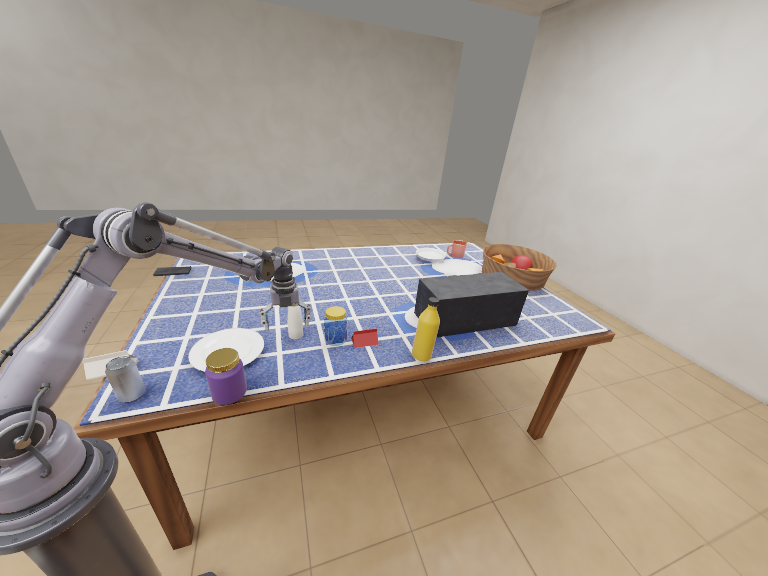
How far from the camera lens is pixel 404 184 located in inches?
226.86

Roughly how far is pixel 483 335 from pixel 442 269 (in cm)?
58.9

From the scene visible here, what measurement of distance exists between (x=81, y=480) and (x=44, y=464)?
0.075 m

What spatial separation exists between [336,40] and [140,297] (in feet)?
14.089

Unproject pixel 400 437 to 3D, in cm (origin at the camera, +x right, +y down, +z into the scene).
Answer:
(8.7, 79.0, 162.7)

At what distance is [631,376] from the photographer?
2.213 m

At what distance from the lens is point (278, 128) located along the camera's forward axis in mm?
4702

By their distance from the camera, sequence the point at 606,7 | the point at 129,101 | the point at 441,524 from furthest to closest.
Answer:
the point at 129,101
the point at 606,7
the point at 441,524

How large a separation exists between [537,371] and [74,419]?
8.942ft

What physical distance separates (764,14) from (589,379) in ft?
8.395

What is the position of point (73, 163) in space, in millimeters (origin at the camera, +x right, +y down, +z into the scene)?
(-4174, -1674, 4140)

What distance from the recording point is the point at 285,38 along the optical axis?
4232 millimetres

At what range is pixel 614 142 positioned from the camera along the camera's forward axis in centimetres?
284.0

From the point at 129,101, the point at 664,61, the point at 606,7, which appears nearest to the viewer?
the point at 664,61

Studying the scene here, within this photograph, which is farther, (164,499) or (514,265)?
(514,265)

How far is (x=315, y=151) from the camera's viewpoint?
5.015 m

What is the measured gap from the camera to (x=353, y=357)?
40.75 inches

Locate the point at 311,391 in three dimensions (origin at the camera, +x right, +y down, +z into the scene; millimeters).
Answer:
(-216, 308, 916)

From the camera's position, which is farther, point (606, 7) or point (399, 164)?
point (399, 164)

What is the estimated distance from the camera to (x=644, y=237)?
267.2 cm

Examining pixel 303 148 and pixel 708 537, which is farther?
pixel 303 148

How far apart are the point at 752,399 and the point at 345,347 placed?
2.902 metres

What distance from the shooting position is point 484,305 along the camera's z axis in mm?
1168
